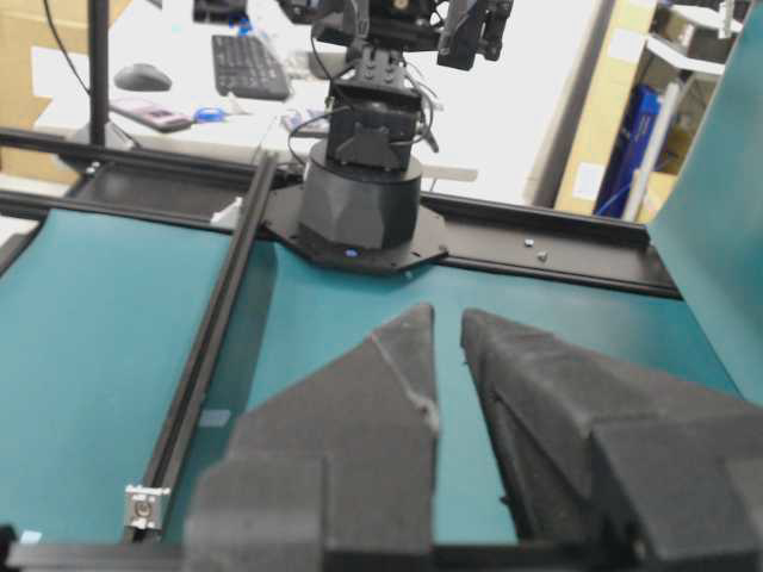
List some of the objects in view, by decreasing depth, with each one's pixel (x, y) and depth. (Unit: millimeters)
blue box: [627, 155], 2677 mm
cardboard box: [606, 103], 2415 mm
black keyboard: [244, 67], 1423 mm
black computer mouse: [138, 76], 1254 mm
smartphone: [146, 112], 1136 mm

